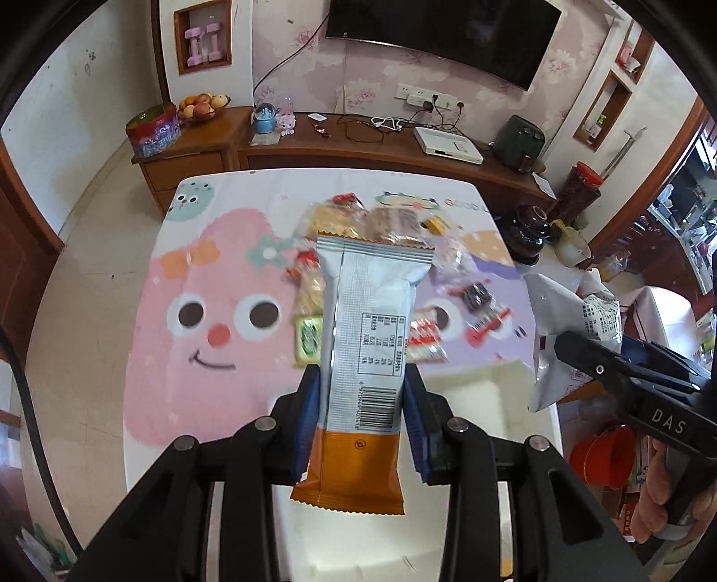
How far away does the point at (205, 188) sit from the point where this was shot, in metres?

0.463 metres

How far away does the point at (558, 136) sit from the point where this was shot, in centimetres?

114.6 centimetres

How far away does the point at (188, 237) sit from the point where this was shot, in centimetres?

40.5 centimetres

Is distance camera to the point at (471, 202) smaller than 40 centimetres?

nope

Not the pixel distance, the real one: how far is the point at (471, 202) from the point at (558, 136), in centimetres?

145.4 centimetres

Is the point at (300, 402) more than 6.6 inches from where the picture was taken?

nope

